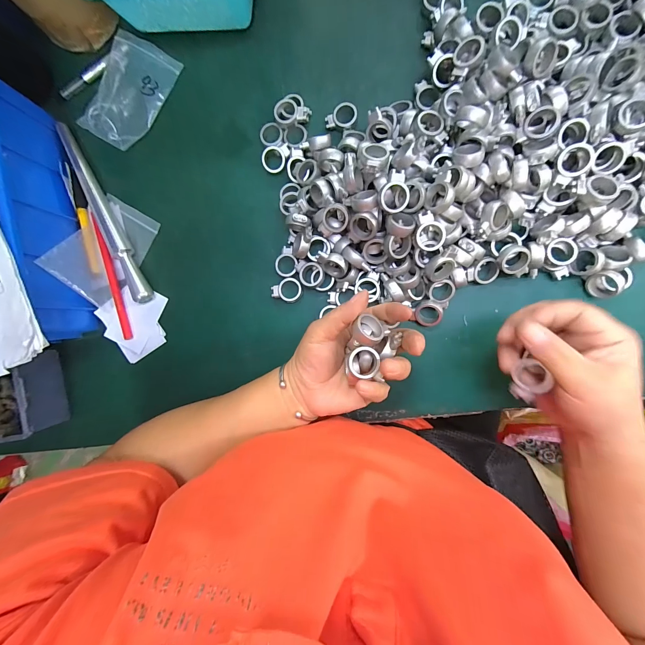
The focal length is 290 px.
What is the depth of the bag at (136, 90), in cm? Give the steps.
Endpoints: (153, 44), (103, 140)
Physical size: about 12.6 cm
Size in pixels = sqrt((153 - 103)^2 + (140 - 44)^2) = 108 px
Depth = focal length * physical size / size in pixels = 290 * 12.6 / 108 = 33.8 cm
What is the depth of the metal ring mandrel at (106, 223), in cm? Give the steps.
Endpoints: (61, 123), (147, 302)
Physical size: about 23.2 cm
Size in pixels = sqrt((147 - 61)^2 + (302 - 123)^2) = 199 px
Depth = focal length * physical size / size in pixels = 290 * 23.2 / 199 = 33.8 cm
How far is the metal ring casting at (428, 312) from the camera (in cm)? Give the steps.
Endpoints: (414, 313), (443, 313)
Physical size: about 3.0 cm
Size in pixels = 443 - 414 = 29 px
Depth = focal length * physical size / size in pixels = 290 * 3.0 / 29 = 30.0 cm
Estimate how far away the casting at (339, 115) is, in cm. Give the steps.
Endpoints: (325, 117), (357, 117)
Physical size: about 3.4 cm
Size in pixels = 357 - 325 = 32 px
Depth = focal length * physical size / size in pixels = 290 * 3.4 / 32 = 30.8 cm
